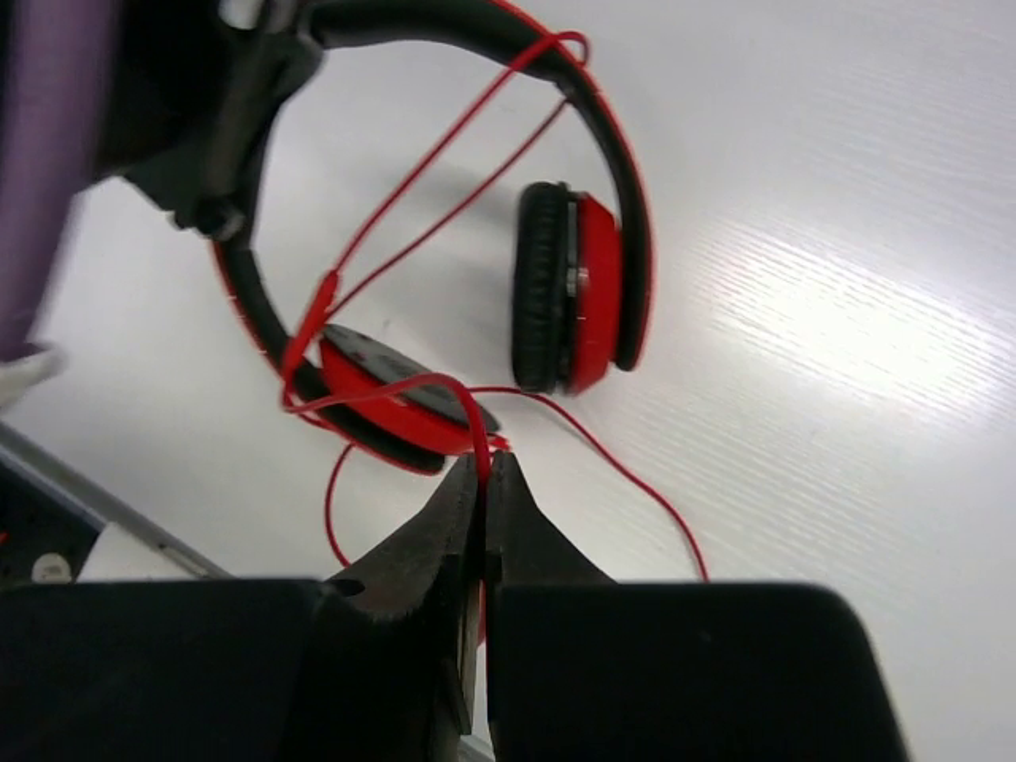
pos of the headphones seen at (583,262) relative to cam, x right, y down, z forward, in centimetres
(2.7, -4.5, 23.2)

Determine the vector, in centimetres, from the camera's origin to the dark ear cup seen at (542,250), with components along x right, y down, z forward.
(1.2, -5.1, 23.4)

